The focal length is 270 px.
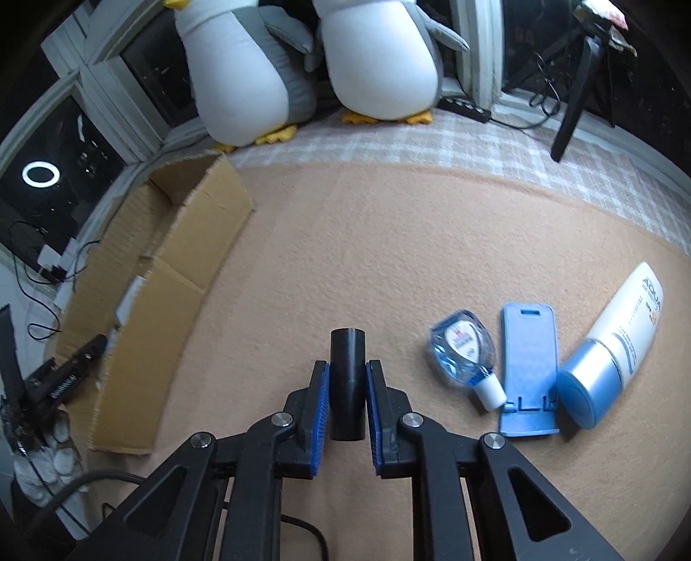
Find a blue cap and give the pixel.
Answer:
[590, 382]

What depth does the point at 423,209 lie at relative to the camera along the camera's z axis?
184 millimetres

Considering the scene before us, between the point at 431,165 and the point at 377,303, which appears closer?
the point at 377,303

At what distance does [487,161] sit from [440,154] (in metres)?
0.045

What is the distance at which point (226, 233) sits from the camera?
0.656 ft

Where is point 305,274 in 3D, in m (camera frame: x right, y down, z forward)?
(-0.029, -0.017, 0.183)

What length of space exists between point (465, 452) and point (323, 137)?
310 millimetres

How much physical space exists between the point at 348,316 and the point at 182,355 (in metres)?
0.138

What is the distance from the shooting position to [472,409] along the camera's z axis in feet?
0.402

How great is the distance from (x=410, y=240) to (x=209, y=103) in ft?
0.997

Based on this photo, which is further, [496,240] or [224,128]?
[224,128]

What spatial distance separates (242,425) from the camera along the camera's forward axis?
14.7cm

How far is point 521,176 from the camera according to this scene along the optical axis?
0.588ft

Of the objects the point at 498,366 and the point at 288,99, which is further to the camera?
the point at 288,99

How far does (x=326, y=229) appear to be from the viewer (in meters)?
0.196

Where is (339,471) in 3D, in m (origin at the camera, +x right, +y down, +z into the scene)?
(-0.004, 0.094, 0.125)

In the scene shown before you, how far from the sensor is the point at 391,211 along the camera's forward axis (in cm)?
18.9

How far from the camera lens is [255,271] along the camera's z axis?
19.6 cm
